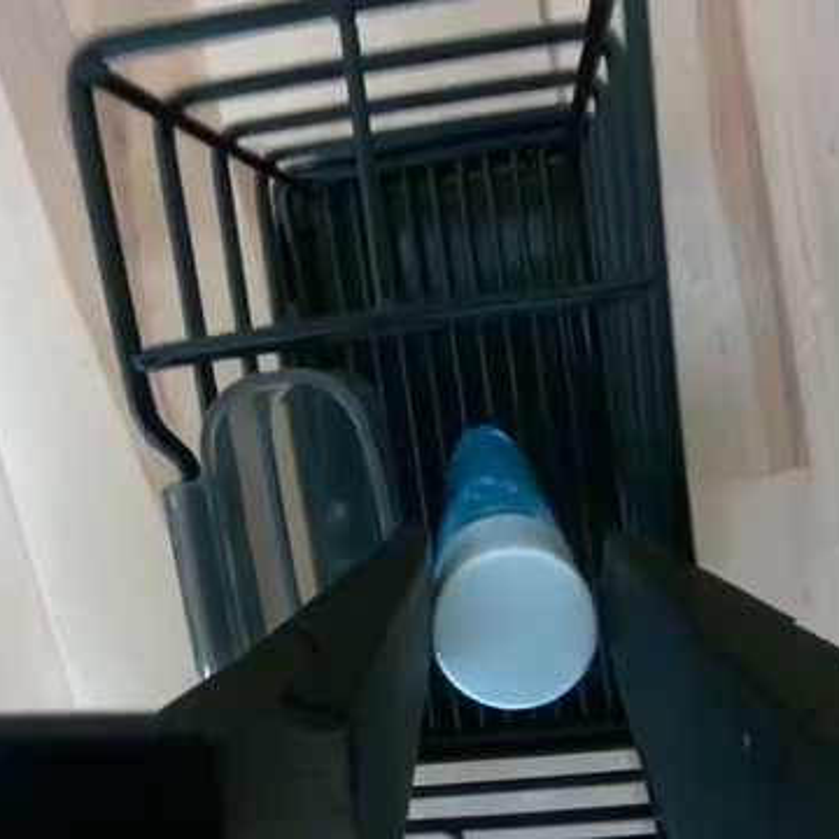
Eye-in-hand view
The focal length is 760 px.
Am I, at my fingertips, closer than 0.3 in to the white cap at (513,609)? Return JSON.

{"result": false}

